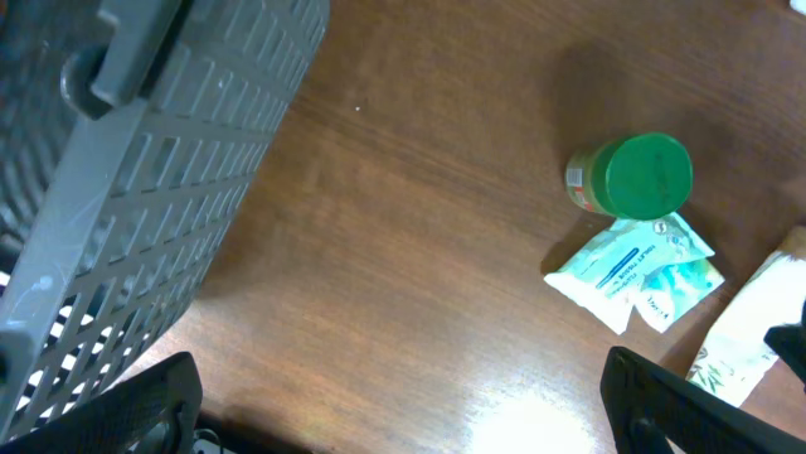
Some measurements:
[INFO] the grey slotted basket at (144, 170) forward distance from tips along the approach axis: 9cm
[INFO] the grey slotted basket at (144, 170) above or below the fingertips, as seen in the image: above
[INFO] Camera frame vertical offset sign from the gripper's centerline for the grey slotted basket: up
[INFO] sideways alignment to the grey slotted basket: left 11cm
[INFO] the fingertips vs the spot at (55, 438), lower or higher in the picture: higher
